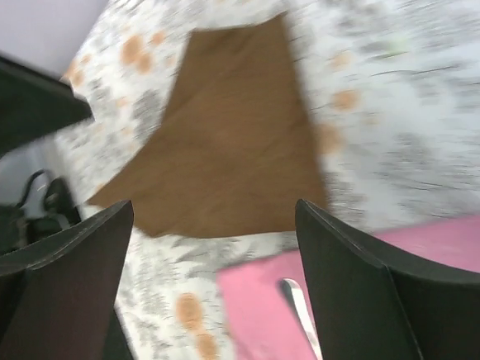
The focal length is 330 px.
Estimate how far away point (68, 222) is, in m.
0.513
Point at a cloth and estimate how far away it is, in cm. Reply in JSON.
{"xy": [225, 168], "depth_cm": 35.4}
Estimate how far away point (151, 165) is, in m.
0.422
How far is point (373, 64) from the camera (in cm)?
27.5
